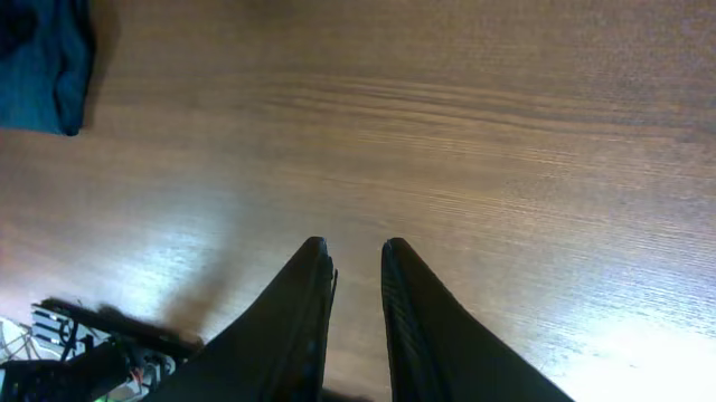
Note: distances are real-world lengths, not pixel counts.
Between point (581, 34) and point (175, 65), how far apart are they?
434 millimetres

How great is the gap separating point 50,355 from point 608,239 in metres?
0.791

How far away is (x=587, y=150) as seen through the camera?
308 millimetres

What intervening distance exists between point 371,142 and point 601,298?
0.253m

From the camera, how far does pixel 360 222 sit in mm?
385

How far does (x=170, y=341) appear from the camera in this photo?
1.641 feet

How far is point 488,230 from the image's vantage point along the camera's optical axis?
343 mm

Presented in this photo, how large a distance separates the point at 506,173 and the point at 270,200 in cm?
25.3

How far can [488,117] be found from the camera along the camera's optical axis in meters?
0.331

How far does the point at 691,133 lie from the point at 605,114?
6.1 centimetres

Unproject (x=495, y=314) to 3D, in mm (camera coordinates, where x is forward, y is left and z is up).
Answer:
(350, -136, -111)

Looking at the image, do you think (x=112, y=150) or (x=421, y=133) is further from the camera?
(x=112, y=150)

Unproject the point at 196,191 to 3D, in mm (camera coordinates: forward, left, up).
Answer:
(454, 199, 10)

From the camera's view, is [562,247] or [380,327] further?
[380,327]

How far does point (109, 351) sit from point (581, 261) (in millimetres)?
564

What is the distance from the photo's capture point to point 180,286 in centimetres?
48.2

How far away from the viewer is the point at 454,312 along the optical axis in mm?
63

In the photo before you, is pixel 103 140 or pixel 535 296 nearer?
pixel 535 296

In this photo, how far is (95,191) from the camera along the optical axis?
516 mm

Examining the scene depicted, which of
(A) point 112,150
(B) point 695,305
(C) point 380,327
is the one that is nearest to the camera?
(B) point 695,305

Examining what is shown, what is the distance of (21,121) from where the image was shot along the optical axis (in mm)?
486

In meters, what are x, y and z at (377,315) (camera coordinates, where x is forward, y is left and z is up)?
(0.391, -0.025, -0.125)

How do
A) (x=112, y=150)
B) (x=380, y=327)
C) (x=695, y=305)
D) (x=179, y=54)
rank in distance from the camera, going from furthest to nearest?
1. (x=112, y=150)
2. (x=179, y=54)
3. (x=380, y=327)
4. (x=695, y=305)
